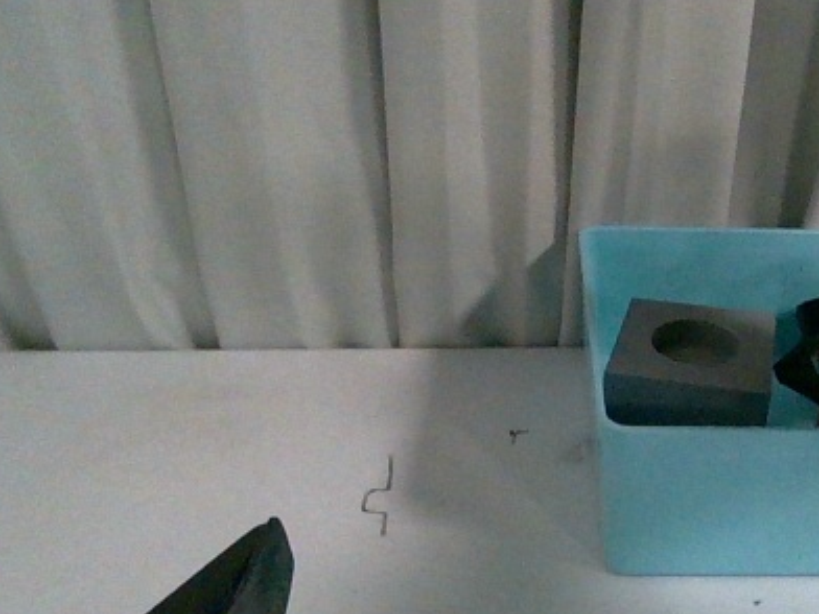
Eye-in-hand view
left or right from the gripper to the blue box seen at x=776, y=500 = right
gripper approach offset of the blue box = 9 in
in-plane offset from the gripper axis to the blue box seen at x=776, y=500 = right 4 in / down 8 in
